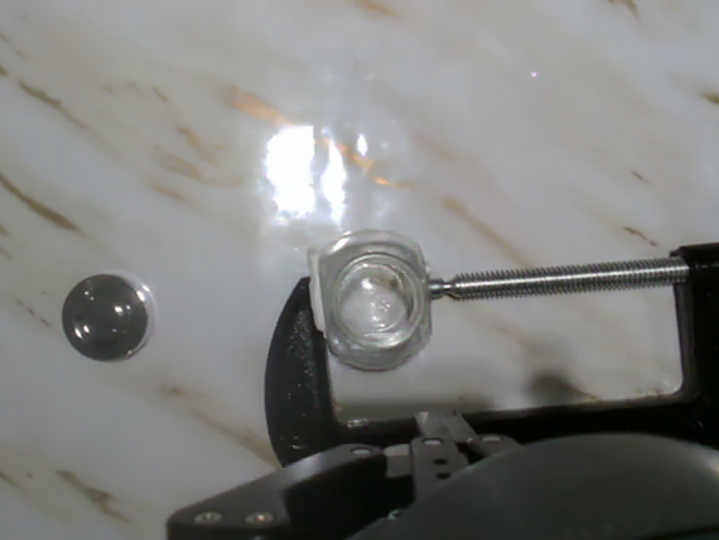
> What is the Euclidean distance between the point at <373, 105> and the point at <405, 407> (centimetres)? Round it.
19 centimetres
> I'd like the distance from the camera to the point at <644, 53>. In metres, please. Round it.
0.44 metres
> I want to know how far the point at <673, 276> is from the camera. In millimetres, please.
424 millimetres
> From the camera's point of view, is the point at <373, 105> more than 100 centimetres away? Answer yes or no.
no
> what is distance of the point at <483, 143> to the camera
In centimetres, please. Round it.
43 centimetres
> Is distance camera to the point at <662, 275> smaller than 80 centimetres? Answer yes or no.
yes
